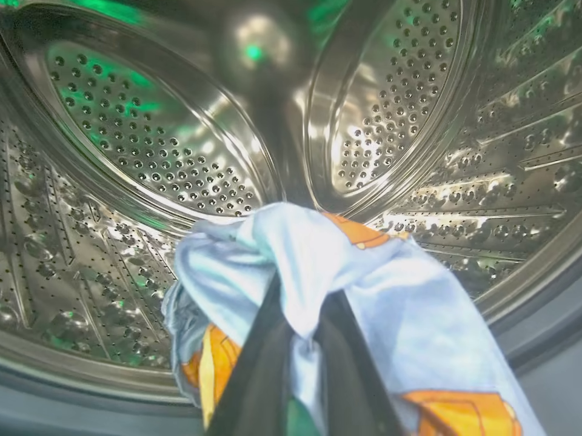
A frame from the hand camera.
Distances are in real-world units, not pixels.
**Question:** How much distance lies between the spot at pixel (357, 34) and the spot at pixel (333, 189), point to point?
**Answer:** approx. 167mm

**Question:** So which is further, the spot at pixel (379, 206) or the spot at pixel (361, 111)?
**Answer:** the spot at pixel (379, 206)

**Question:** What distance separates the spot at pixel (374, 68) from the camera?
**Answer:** approx. 290mm

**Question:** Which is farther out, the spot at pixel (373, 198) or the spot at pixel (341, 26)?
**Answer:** the spot at pixel (373, 198)

